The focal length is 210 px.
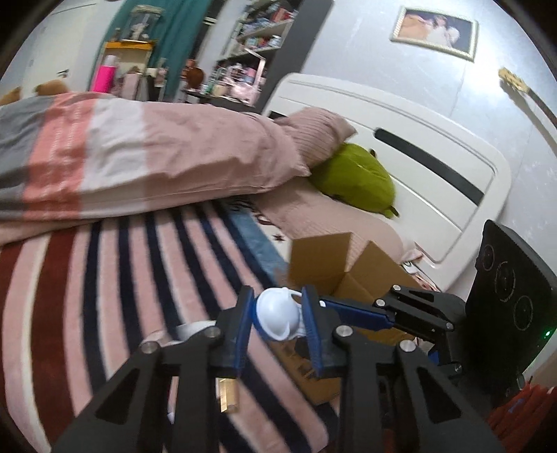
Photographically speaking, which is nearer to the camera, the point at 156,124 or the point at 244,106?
the point at 156,124

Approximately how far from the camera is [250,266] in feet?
1.472

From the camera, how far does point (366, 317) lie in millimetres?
124

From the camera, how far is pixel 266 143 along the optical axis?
1.809 feet

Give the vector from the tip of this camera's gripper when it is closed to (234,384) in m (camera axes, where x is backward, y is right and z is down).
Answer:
(-0.097, -0.056, 0.161)

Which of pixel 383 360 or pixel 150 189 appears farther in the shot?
pixel 150 189

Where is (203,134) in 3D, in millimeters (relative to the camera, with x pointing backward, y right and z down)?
(-483, -191, -261)

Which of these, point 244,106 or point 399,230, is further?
point 244,106

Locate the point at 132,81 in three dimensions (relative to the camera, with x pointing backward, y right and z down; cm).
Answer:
(-141.0, -154.7, -164.8)

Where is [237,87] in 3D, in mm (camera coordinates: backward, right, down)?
(-1323, -306, -1125)

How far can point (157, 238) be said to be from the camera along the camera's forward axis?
40.8 centimetres

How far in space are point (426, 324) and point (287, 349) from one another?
20.9cm

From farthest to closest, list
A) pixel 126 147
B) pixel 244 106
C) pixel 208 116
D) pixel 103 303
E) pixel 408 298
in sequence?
pixel 244 106 → pixel 208 116 → pixel 126 147 → pixel 103 303 → pixel 408 298

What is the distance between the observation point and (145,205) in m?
0.410

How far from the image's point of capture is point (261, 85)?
1.252m

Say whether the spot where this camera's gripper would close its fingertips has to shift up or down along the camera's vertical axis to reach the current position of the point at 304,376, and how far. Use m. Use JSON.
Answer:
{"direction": "down", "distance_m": 0.160}

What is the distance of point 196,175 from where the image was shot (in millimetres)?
461

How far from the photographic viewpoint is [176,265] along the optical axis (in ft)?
1.223

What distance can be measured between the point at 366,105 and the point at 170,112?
83.4 cm

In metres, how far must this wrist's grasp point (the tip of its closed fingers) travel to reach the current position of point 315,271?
0.182

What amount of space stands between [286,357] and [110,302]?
0.284 m

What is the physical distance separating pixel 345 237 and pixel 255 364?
237 millimetres

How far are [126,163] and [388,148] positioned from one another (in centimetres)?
89.8

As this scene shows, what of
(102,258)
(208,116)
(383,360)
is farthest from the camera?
(208,116)

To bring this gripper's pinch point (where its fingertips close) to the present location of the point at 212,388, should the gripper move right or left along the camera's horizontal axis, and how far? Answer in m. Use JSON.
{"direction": "left", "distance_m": 0.021}

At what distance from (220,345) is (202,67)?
310.9 cm

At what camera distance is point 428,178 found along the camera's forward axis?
631mm
